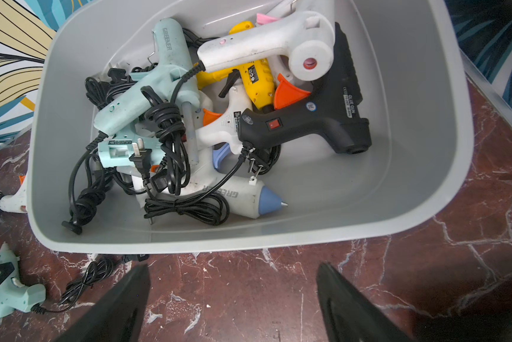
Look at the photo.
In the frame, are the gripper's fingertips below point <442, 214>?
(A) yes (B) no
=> A
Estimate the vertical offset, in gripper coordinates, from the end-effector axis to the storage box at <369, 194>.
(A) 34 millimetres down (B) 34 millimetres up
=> A
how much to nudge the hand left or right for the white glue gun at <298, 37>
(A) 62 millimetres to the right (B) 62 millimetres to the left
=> A
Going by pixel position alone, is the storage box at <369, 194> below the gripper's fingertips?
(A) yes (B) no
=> B
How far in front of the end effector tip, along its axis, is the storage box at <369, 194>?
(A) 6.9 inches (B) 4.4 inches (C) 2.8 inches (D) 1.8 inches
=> B
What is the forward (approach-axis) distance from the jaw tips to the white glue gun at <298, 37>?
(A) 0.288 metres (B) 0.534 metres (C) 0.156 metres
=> C
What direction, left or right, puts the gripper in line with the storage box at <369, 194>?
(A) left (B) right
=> B
